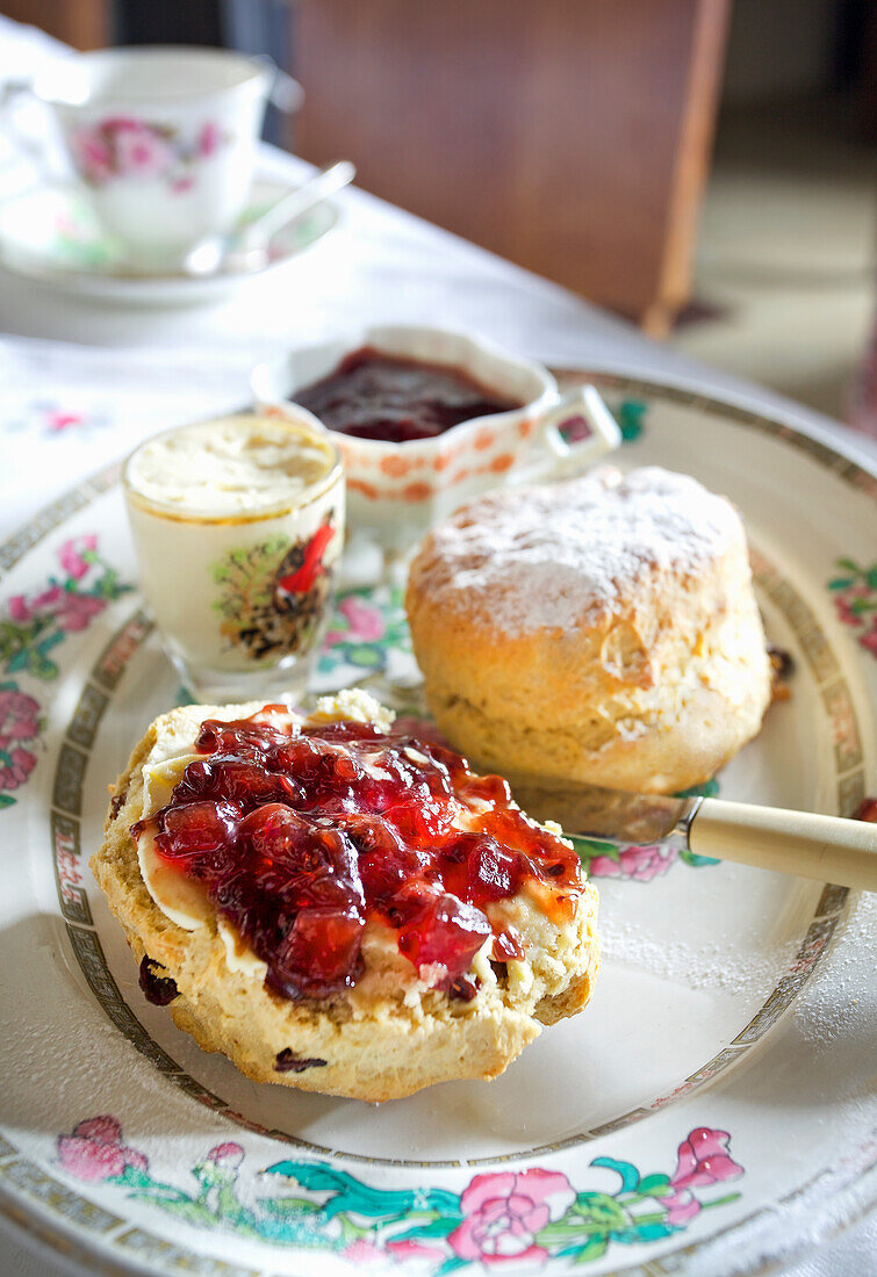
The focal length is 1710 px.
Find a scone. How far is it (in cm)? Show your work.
Location: (340, 899)
Edge pixels: (110, 807), (589, 995)
Size in the image = √((589 - 110)² + (995 - 807)²) = 515 px
True size ≈ 7.4 cm
Distance from the camera = focal length · true size / size in the image = 1710 · 7.4 / 515 = 24.6 cm
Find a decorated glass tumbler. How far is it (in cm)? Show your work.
Location: (238, 548)
Edge pixels: (232, 418), (245, 699)
Size in the image = √((245 - 232)² + (699 - 418)²) = 281 px
True size ≈ 5.2 cm
Distance from the camera = focal length · true size / size in the image = 1710 · 5.2 / 281 = 31.6 cm
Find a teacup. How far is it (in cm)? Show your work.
Location: (458, 451)
Edge pixels: (258, 410), (619, 438)
Size in the image = √((619 - 258)² + (438 - 410)²) = 362 px
True size ≈ 7.7 cm
Distance from the camera = focal length · true size / size in the image = 1710 · 7.7 / 362 = 36.4 cm
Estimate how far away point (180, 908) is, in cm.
24.4
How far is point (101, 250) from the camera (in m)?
0.470
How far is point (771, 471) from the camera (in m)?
0.379
